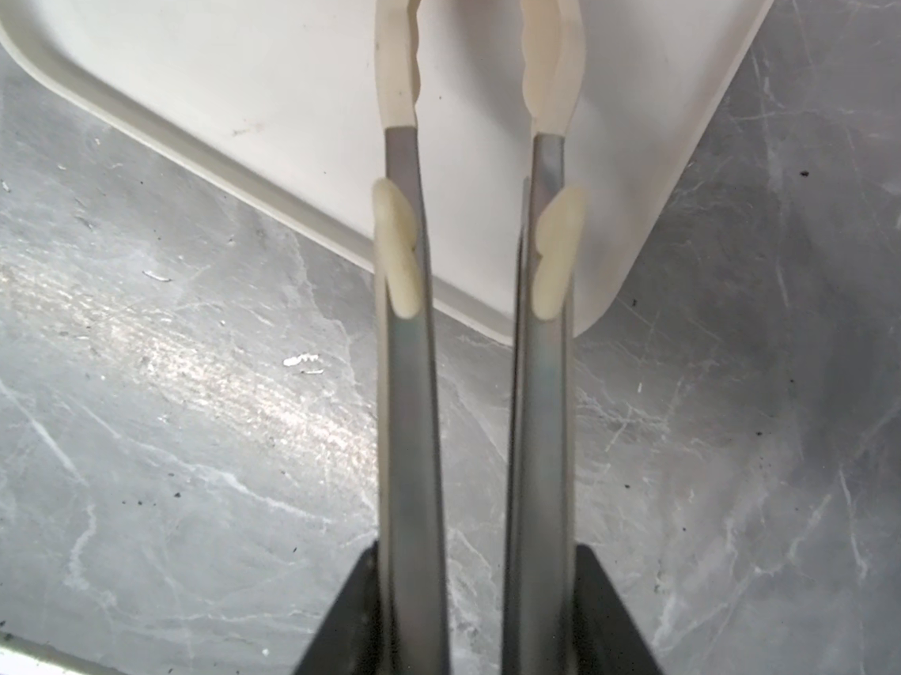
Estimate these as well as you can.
Which direction, left or right, would you tug the tray seen at x=214, y=17 to get it nearer the middle of the image?
Answer:
Right
If the camera pans steadily, which direction, left or right, makes the tray seen at x=214, y=17 drop out of view soonest?
Answer:
Right
